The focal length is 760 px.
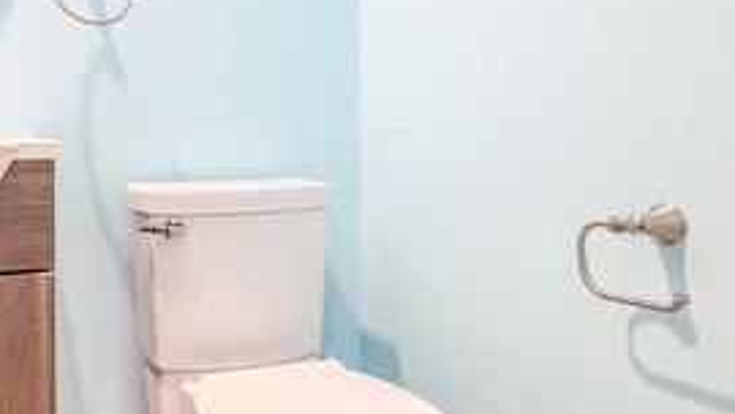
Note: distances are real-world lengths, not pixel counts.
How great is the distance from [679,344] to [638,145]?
0.27m

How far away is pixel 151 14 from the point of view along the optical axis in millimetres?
1468

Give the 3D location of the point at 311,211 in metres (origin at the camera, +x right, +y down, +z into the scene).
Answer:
(-0.11, 0.01, 1.45)

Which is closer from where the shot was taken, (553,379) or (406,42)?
(553,379)

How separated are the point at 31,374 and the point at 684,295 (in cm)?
91

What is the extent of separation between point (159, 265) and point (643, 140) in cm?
79

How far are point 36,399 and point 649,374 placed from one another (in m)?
0.87

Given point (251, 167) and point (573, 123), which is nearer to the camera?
point (573, 123)

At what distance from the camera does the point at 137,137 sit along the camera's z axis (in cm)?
148

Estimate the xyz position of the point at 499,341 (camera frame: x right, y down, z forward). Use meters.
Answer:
(0.21, 0.23, 1.45)

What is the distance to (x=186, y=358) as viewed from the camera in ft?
4.45

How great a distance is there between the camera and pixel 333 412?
1.20 metres

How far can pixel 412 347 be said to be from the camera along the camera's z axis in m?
1.65

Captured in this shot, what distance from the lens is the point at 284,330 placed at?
1444 millimetres

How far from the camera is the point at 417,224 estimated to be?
162cm

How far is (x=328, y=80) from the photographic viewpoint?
171cm

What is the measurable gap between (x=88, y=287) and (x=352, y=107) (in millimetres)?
710

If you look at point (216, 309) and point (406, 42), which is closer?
point (216, 309)

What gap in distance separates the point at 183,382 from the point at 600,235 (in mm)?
729

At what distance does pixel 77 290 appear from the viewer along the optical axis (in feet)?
4.74

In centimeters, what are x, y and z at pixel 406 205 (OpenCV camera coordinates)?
(7, -1, 165)
